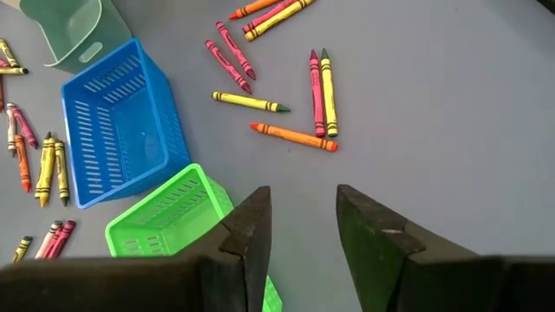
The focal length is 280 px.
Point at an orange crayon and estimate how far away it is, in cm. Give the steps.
Location: (309, 139)
Edge pixels: (250, 124), (337, 147)
Span in the image = √((337 − 250)² + (147 − 124)²) = 90 px
Real span ≈ 9.0 cm
Distance = focal length × real span / span in the image = 280 × 9.0 / 90 = 28.0 cm
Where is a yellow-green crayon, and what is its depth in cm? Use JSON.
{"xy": [222, 96], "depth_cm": 30.4}
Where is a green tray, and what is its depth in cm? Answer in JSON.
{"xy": [174, 216], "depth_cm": 29.2}
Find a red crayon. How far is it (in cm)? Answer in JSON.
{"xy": [226, 64], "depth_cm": 31.1}
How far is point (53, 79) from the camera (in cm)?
41.3
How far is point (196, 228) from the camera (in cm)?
29.0
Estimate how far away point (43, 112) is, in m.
0.41
